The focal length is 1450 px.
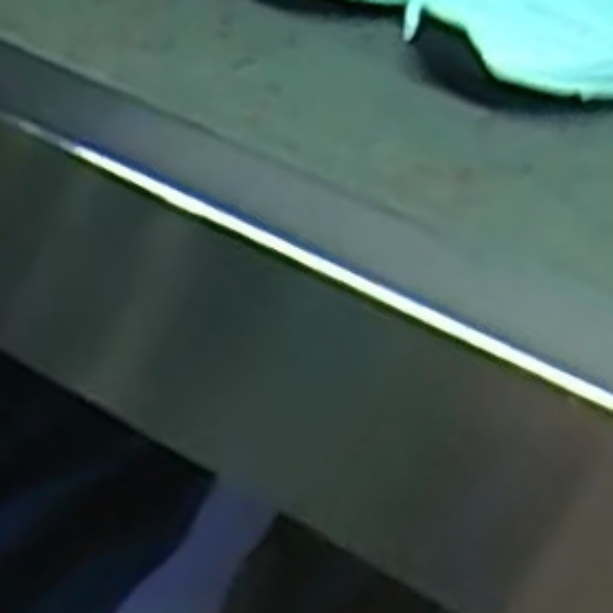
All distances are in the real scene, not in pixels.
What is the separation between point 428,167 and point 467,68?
0.137ft

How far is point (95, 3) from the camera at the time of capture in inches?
21.10

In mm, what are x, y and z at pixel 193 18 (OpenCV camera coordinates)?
(-42, -105, 534)

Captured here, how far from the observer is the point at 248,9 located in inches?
21.25

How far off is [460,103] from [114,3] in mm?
136

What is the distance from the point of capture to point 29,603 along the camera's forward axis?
0.870 m

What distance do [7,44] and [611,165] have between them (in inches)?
8.05

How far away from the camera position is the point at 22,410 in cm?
90.2

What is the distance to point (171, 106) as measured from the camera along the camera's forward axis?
18.70 inches

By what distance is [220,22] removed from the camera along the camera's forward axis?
0.531m

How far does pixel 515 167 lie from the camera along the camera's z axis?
18.22 inches

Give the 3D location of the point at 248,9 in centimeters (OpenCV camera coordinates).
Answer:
(-2.2, -11.0, 54.0)

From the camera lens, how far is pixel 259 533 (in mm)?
864

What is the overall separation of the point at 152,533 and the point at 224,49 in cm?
43.6

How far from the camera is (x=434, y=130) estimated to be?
1.596 feet

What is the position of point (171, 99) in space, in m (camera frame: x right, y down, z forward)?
(-0.044, -0.068, 0.478)
